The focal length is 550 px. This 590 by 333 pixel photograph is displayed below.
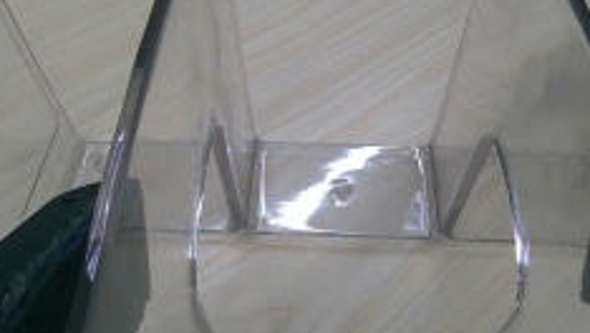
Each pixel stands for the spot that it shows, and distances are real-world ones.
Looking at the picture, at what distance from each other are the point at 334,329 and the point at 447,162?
0.086m

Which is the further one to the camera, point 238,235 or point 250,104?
point 250,104

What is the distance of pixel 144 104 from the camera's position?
8.4 cm

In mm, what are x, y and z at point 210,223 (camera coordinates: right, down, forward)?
(-33, 22, 217)

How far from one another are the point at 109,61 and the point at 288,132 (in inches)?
4.15

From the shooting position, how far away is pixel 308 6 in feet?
1.019

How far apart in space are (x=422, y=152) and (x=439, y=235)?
43 millimetres

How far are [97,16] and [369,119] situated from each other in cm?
16.6

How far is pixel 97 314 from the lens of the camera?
6.9cm

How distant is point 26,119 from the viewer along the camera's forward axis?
26.5 centimetres

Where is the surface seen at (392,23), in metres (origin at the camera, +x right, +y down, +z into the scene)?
(0.053, -0.078, 0.299)

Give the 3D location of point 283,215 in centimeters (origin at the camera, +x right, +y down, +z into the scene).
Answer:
(-0.5, 2.0, 22.7)

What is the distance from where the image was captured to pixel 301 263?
0.215m

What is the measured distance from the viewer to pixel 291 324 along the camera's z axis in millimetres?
200

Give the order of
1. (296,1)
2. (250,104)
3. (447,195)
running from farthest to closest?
(296,1), (250,104), (447,195)

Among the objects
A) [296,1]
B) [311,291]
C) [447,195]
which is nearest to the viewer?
[311,291]

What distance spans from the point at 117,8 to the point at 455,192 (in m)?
0.214

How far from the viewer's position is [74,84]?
0.911 ft

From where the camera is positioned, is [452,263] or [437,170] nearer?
[452,263]

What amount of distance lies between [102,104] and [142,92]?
0.198m

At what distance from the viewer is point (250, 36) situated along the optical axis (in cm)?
29.6

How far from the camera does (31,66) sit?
28.6 cm

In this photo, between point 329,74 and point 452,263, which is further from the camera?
point 329,74
